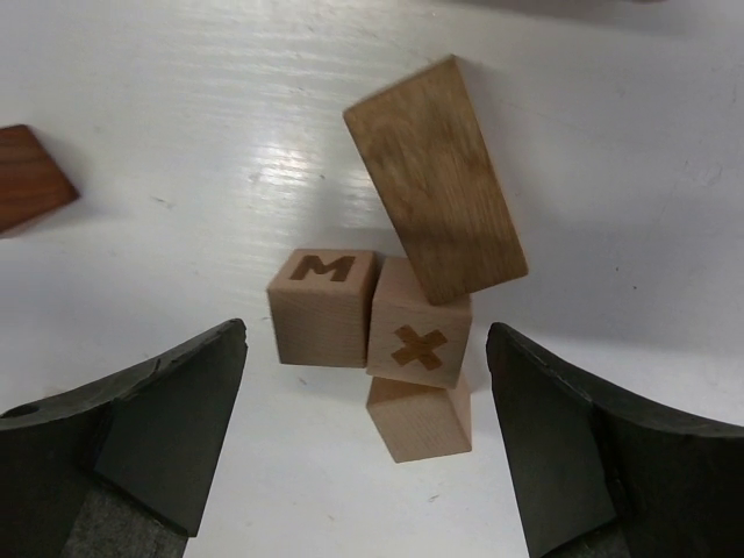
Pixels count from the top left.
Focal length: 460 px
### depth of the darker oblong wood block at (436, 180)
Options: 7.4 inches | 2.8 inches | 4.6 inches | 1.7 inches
4.6 inches

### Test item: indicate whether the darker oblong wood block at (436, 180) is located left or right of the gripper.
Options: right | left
right

